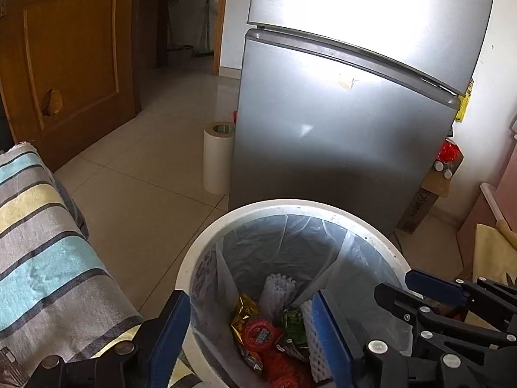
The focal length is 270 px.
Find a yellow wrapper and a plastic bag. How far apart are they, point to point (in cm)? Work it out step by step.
Yellow wrapper: pixel (247, 308), depth: about 35.8 cm
Plastic bag: pixel (310, 250), depth: about 33.8 cm
Offset in the image plane: about 11.7 cm
Depth offset = 35.8 - 33.8 = 2.0 cm
Total distance = sqrt(offset in the image plane^2 + depth offset^2) = sqrt(11.7^2 + 2.0^2) = 11.9 cm
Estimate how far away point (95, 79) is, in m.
0.99
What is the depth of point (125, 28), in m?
0.97
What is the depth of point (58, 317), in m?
0.13
